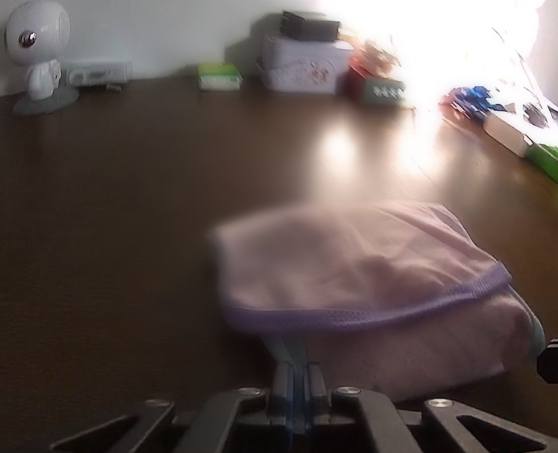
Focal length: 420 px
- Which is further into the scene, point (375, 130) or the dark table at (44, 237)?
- point (375, 130)
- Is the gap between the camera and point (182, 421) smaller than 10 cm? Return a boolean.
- true
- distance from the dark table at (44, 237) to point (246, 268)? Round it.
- about 16 cm
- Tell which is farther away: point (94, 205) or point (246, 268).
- point (94, 205)
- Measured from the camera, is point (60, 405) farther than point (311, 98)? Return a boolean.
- false
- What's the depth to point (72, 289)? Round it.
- about 22 cm
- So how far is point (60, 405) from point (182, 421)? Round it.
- about 11 cm
